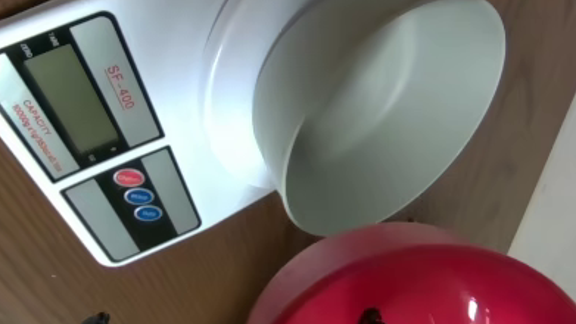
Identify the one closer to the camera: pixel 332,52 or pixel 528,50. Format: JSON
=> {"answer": "pixel 332,52"}
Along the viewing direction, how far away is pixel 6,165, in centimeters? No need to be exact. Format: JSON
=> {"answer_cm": 21}
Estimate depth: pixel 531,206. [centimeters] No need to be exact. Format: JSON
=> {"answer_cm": 65}
